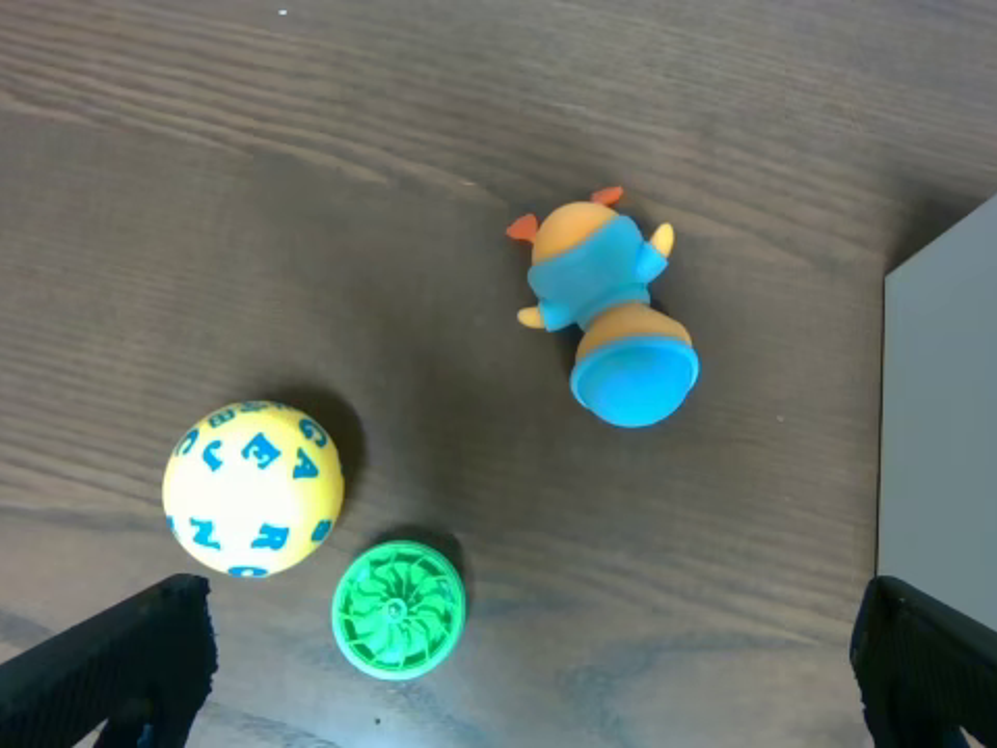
Picture-wise, does getting the yellow lettered ball at [254, 476] to the green disc at [397, 609] require moving it down or up?
Answer:
down
Horizontally in the image, which side of the yellow lettered ball at [254, 476] is the gripper on?
Answer:
right
Looking at the image, are the gripper's fingertips to the left or to the right of the green disc at [397, 609]?
Answer:
right
